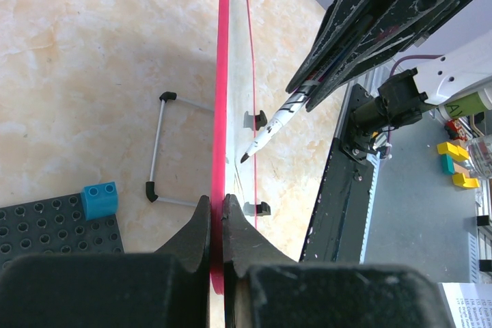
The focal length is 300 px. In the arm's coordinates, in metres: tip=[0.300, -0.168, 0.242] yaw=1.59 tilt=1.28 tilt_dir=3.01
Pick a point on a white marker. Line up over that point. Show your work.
White marker: at (298, 99)
Spot straight below the gripper: (132, 244)
Offset right in the picture ≈ 0.050 m
Offset up in the picture ≈ 0.070 m
Picture right, in the arm's axes = (cos(yaw), sin(yaw)) = (cos(1.59), sin(1.59)) = (-0.019, 1.000)
Picture up, in the arm's axes = (-sin(yaw), cos(yaw)) = (-1.000, -0.019)
Move = offset right × picture right + offset up × picture up = 0.050 × (-0.019, 1.000) + 0.070 × (-1.000, -0.019) = (-0.071, 0.049) m
Goal = tip + move = (0.300, -0.168) + (-0.071, 0.049) = (0.229, -0.119) m
Distance to move = √((-0.071)² + 0.049²) = 0.086 m
Lined up before the move (within 0.02 m)? 0.086 ≥ 0.02, so no
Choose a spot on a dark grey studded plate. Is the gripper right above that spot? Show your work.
Dark grey studded plate: at (38, 227)
Spot straight below the gripper: (132, 244)
Offset right in the picture ≈ -0.096 m
Offset up in the picture ≈ 0.010 m
Picture right, in the arm's axes = (cos(yaw), sin(yaw)) = (cos(1.59), sin(1.59)) = (-0.019, 1.000)
Picture up, in the arm's axes = (-sin(yaw), cos(yaw)) = (-1.000, -0.019)
Move = offset right × picture right + offset up × picture up = -0.096 × (-0.019, 1.000) + 0.010 × (-1.000, -0.019) = (-0.008, -0.096) m
Goal = tip + move = (0.300, -0.168) + (-0.008, -0.096) = (0.292, -0.264) m
Distance to move = √((-0.008)² + (-0.096)²) = 0.096 m
Lined up (within 0.02 m)? 0.096 ≥ 0.02, so no
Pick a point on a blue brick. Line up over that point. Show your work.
Blue brick: at (98, 194)
Spot straight below the gripper: (132, 244)
Offset right in the picture ≈ -0.047 m
Offset up in the picture ≈ 0.043 m
Picture right, in the arm's axes = (cos(yaw), sin(yaw)) = (cos(1.59), sin(1.59)) = (-0.019, 1.000)
Picture up, in the arm's axes = (-sin(yaw), cos(yaw)) = (-1.000, -0.019)
Move = offset right × picture right + offset up × picture up = -0.047 × (-0.019, 1.000) + 0.043 × (-1.000, -0.019) = (-0.042, -0.048) m
Goal = tip + move = (0.300, -0.168) + (-0.042, -0.048) = (0.258, -0.216) m
Distance to move = √((-0.042)² + (-0.048)²) = 0.064 m
Lined up before the move (within 0.02 m)? 0.064 ≥ 0.02, so no
